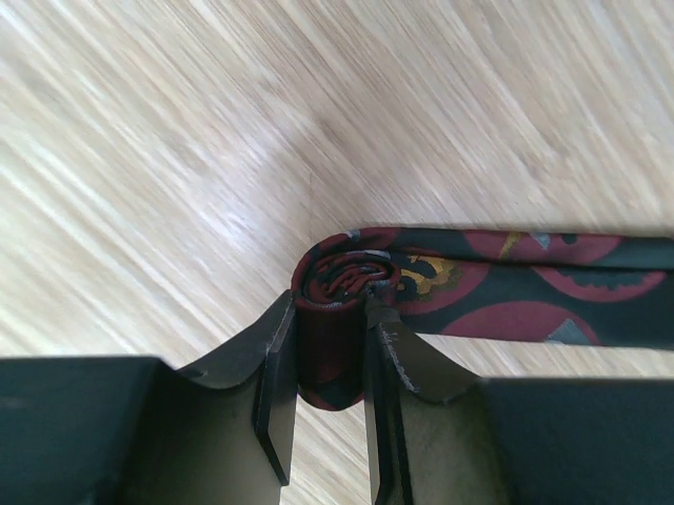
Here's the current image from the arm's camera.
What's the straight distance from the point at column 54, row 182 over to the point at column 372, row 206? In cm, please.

12.3

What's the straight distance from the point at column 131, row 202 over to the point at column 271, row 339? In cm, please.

9.9

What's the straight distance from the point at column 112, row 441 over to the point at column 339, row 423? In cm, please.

17.3

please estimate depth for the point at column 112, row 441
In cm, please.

3.0

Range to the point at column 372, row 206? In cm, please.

16.1

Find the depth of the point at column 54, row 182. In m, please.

0.157

